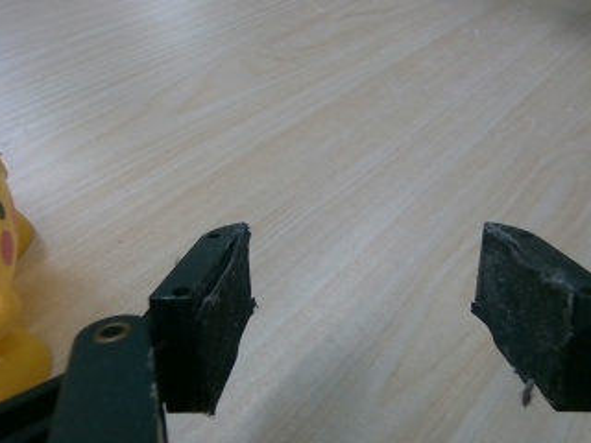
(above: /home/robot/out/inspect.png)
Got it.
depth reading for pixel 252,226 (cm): 17.7
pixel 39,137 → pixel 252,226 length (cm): 12.8
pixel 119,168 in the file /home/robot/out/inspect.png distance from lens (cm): 20.2
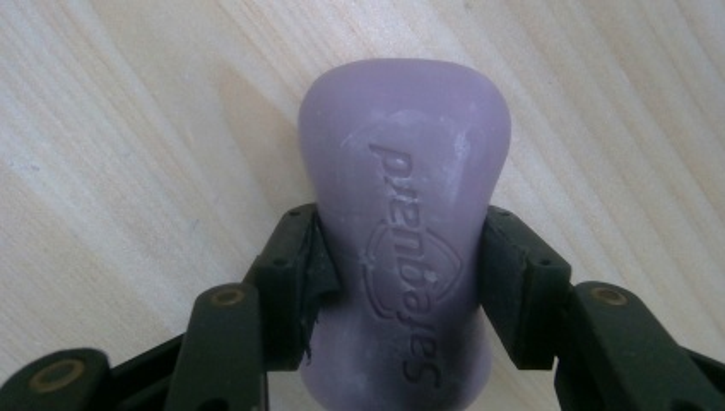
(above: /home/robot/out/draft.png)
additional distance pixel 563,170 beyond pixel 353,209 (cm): 4.0
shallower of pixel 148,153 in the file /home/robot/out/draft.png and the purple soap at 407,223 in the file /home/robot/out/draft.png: purple soap at 407,223 in the file /home/robot/out/draft.png
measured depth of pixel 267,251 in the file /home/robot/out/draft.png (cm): 7.5
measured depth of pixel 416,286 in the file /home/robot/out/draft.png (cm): 8.1
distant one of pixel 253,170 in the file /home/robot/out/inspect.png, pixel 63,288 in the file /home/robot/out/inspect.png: pixel 253,170 in the file /home/robot/out/inspect.png
